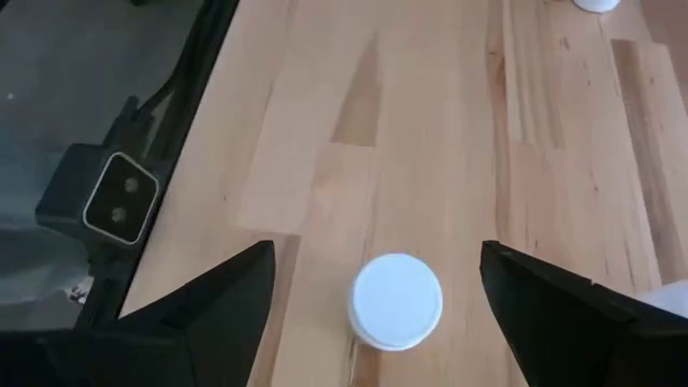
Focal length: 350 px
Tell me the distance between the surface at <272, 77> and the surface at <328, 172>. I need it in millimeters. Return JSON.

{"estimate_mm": 101}

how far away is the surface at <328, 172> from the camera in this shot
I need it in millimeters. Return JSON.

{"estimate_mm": 242}

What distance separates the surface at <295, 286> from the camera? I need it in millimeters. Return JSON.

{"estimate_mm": 206}

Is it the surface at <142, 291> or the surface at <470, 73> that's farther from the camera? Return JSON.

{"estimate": "surface at <470, 73>"}

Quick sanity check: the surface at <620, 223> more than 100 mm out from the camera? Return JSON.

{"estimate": true}

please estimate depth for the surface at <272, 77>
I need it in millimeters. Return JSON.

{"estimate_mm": 282}

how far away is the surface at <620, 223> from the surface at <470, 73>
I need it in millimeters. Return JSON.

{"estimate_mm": 152}

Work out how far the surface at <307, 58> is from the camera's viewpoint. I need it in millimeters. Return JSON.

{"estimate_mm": 291}

